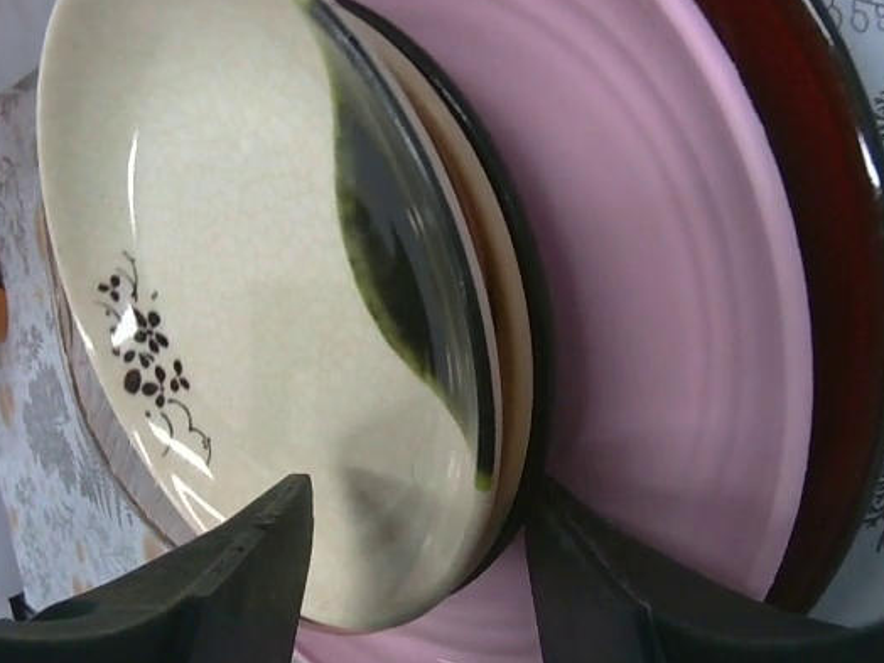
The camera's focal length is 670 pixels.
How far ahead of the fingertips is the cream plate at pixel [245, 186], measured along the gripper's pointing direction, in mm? 57 mm along the approach axis.
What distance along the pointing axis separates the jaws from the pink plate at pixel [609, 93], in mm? Still 35 mm.
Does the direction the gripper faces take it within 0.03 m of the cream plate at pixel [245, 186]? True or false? false
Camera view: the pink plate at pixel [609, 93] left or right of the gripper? right
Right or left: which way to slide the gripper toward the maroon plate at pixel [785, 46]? Should be right.
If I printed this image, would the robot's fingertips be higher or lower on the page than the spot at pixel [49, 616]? In the image, the robot's fingertips appear higher than the spot at pixel [49, 616].
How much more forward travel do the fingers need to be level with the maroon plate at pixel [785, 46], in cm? 2.1 cm ahead.
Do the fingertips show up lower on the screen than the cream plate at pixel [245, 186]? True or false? True.
